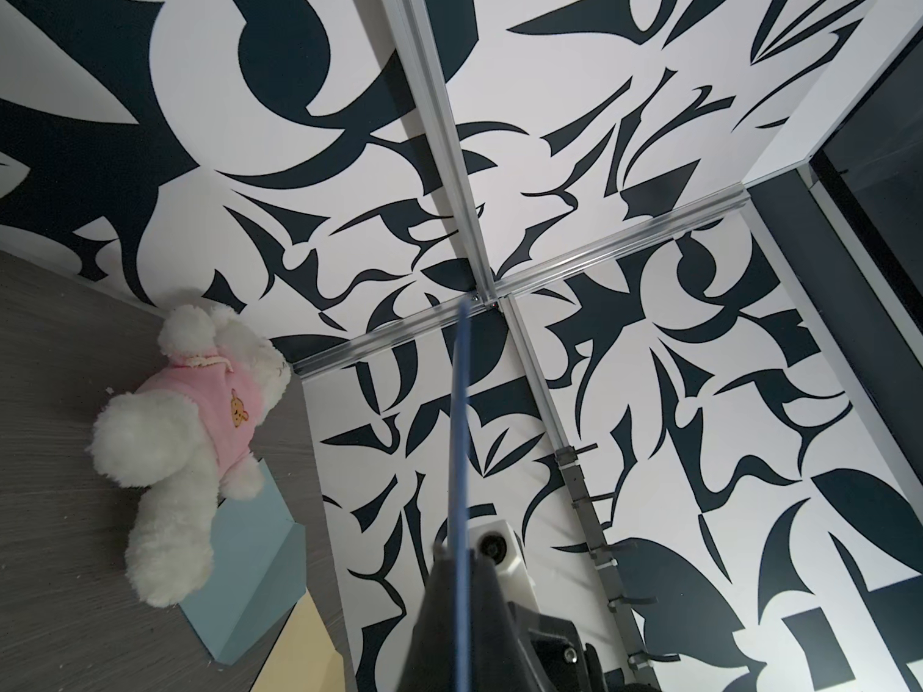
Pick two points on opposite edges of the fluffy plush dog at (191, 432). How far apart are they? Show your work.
Actual size ≈ 24.3 cm
Opposite edges: (129, 538), (252, 331)
Apparent size = √((252 − 129)² + (538 − 331)²) = 241 px
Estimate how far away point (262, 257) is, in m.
0.542
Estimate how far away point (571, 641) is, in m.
0.223
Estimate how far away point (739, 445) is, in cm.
70.3
